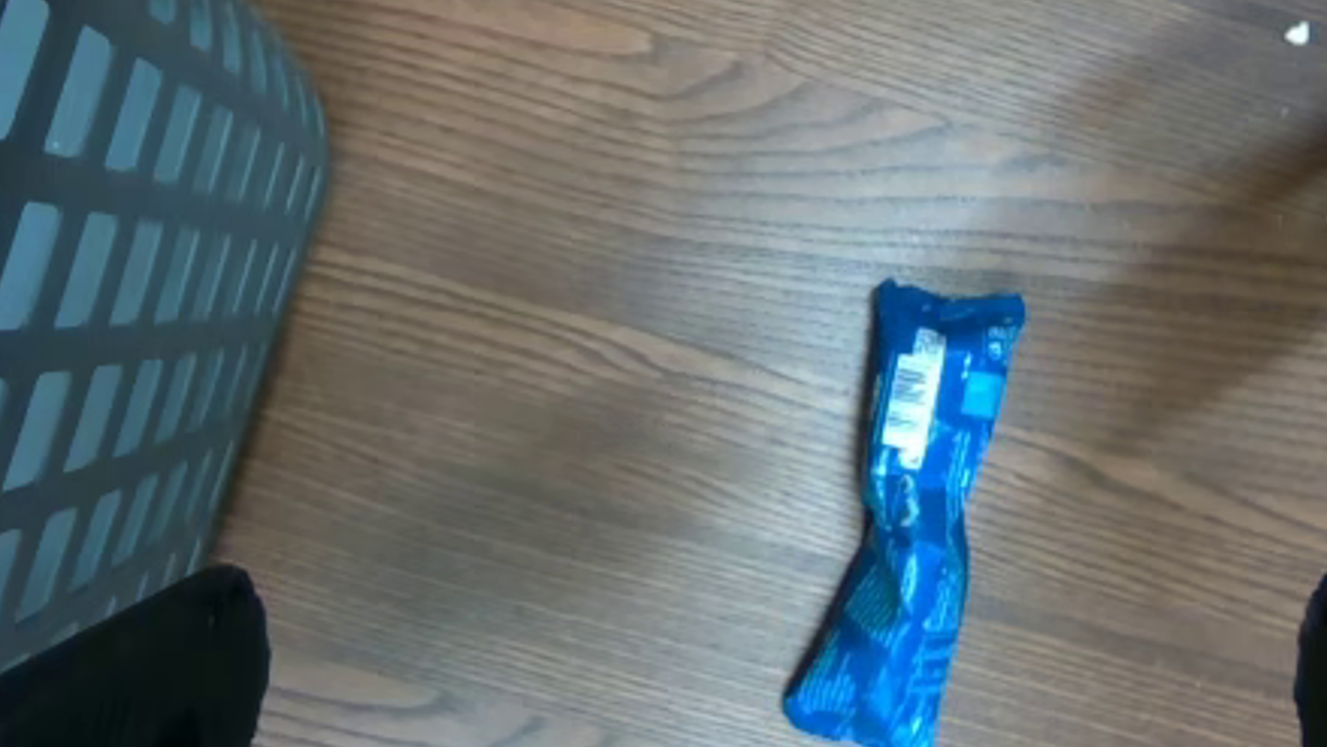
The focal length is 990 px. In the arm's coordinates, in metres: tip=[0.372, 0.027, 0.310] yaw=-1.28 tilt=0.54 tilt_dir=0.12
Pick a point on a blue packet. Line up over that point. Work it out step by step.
Blue packet: pixel (869, 685)
Going straight down, the gripper lands at: (688, 412)
Gap right in the image ≈ 0.071 m
Gap up in the image ≈ -0.104 m
Image right, in the arm's axes = (cos(yaw), sin(yaw)) = (cos(-1.28), sin(-1.28)) = (0.287, -0.958)
Image up, in the arm's axes = (-sin(yaw), cos(yaw)) = (0.958, 0.287)
Move = gap right × image right + gap up × image up = 0.071 × (0.287, -0.958) + (-0.104) × (0.958, 0.287) = (-0.079, -0.098) m
Target = tip + move = (0.372, 0.027) + (-0.079, -0.098) = (0.293, -0.071) m
Distance to move = √((-0.079)² + (-0.098)²) = 0.126 m
Lined up before moving (within 0.02 m)? 0.126 ≥ 0.02, so no
